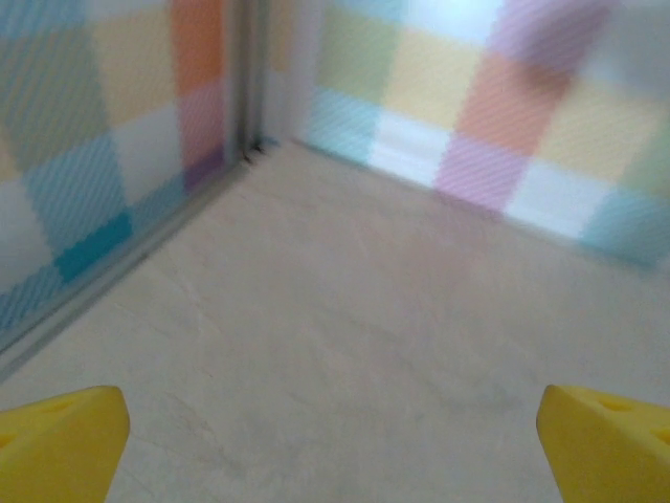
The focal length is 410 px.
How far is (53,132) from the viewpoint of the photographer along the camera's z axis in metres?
0.307

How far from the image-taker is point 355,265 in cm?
39.0

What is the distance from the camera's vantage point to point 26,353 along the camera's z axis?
28.6cm

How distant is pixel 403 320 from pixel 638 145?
28.8 centimetres

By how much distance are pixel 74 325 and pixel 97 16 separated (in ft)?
0.753

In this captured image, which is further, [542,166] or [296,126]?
[296,126]

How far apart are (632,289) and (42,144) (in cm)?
56.3

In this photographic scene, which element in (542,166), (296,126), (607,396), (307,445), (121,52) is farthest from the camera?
(296,126)

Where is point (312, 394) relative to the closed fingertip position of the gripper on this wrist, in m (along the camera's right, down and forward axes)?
(-0.012, 0.065, 0.196)

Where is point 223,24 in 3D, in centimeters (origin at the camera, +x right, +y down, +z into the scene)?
(-11.4, -24.6, 44.0)

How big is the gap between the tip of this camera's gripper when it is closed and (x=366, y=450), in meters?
0.199

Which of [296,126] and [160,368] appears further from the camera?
[296,126]

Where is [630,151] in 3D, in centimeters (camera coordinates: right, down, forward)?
(29.5, -9.9, 39.8)

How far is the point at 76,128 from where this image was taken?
1.060ft

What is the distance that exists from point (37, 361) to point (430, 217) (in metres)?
0.383

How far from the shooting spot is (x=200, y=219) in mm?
403

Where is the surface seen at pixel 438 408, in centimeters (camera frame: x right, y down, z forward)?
(7.9, 11.3, 29.7)

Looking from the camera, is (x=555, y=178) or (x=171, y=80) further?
(x=555, y=178)

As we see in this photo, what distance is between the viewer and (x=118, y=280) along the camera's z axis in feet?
1.111

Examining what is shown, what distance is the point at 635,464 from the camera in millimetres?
65

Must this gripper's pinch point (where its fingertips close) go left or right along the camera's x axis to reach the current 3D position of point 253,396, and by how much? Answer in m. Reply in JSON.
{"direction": "left", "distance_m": 0.052}

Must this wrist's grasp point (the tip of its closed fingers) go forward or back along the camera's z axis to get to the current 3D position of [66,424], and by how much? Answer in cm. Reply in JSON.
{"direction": "back", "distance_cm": 1.9}

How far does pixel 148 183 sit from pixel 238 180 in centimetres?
9.4

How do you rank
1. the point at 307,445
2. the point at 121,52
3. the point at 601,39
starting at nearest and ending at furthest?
1. the point at 307,445
2. the point at 121,52
3. the point at 601,39

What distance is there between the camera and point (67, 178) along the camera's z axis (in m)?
0.334

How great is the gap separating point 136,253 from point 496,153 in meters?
0.386

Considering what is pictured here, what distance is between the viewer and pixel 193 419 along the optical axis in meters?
0.263
